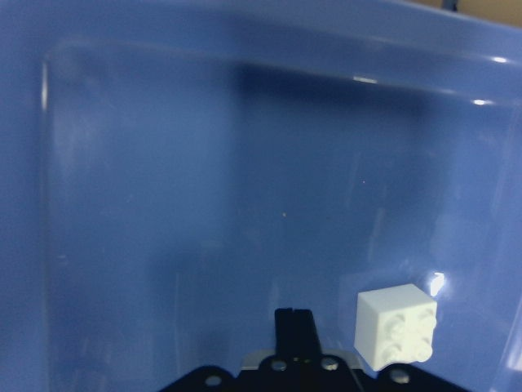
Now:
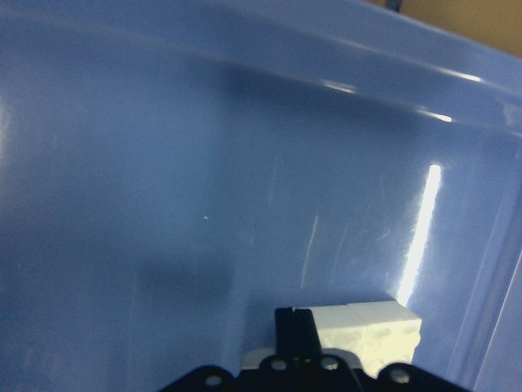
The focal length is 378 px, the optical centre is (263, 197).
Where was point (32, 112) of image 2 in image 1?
[124, 126]
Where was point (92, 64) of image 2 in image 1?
[174, 77]
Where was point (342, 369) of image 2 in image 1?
on the gripper
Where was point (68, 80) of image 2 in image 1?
[154, 94]
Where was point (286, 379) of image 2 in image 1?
on the gripper
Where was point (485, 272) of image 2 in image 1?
out of view
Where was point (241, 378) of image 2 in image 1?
on the gripper
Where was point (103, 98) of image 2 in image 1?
[184, 108]
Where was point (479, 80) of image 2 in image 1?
out of view
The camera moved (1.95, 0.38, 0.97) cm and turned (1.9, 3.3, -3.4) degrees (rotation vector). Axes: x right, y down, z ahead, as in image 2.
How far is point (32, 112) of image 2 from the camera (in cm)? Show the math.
In image 1: (124, 126)
Lens distortion: small
Without the rotation = (124, 126) rotated by (-1.9, -3.3, 3.4) degrees = (104, 129)
Disparity in x = 104 − 32 = 72 px
Pixels from centre = 104 − 263 = -159 px
Depth = (focal length × move right − pixels from centre × move ahead) / disparity = (378 × 1.95 − (-159) × 0.97) / 72 = (737.1 − (-154.23)) / 72 = 891.33 / 72 = 12.4 cm
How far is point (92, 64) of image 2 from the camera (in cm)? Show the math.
In image 1: (174, 77)
Lens distortion: small
Without the rotation = (174, 77) rotated by (-1.9, -3.3, 3.4) degrees = (159, 83)
Disparity in x = 159 − 92 = 67 px
Pixels from centre = 159 − 263 = -104 px
Depth = (focal length × move right − pixels from centre × move ahead) / disparity = (378 × 1.95 − (-104) × 0.97) / 67 = (737.1 − (-100.88)) / 67 = 837.98 / 67 = 12.5 cm
